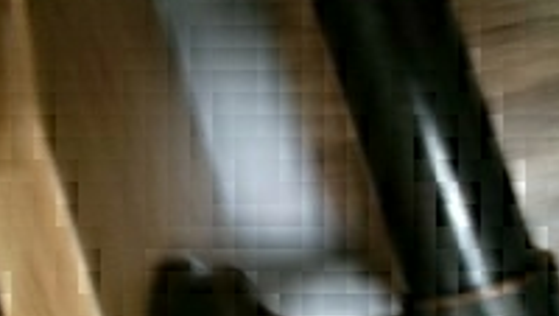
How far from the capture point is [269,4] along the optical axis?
209 millimetres

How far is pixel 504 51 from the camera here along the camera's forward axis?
20.0 centimetres

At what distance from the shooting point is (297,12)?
0.678 feet

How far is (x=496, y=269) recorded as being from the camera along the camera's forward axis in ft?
0.419

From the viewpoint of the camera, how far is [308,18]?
8.11 inches

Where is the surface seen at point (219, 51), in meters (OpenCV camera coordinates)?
(-0.015, -0.027, 0.218)

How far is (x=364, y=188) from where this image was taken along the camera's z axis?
210 millimetres

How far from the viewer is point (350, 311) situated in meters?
0.223

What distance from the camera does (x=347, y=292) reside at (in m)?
0.222

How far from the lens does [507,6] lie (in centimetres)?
19.9
